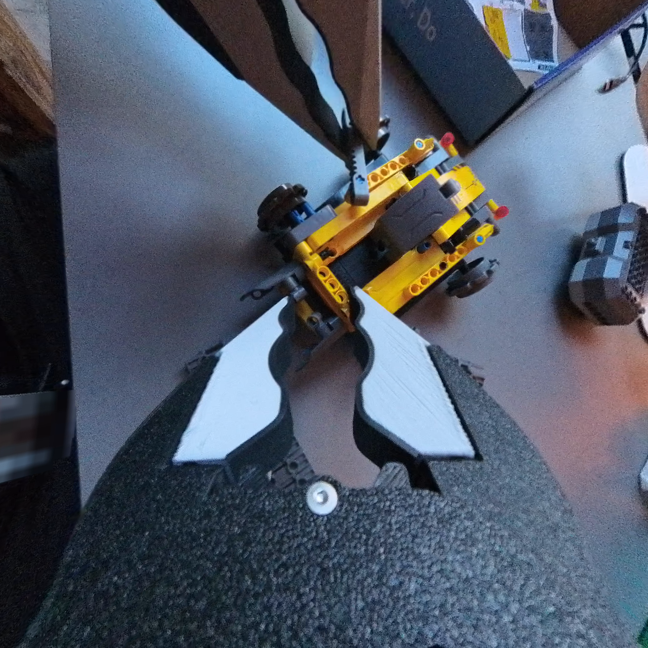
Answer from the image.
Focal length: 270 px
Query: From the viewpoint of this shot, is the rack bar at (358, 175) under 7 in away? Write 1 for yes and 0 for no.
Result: 1
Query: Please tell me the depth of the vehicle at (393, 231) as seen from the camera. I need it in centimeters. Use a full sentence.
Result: Along the camera's viewing axis, the vehicle at (393, 231) is 15 cm out.
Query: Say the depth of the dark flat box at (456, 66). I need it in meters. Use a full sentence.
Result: The distance between the lens and the dark flat box at (456, 66) is 0.21 m.
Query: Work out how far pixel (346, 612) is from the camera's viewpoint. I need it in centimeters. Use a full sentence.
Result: The camera sees pixel (346, 612) at a depth of 4 cm.
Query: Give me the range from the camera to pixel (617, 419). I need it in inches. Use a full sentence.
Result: Pixel (617, 419) lies at roughly 10 in from the camera.
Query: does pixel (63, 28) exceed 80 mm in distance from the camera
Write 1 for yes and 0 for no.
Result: 1
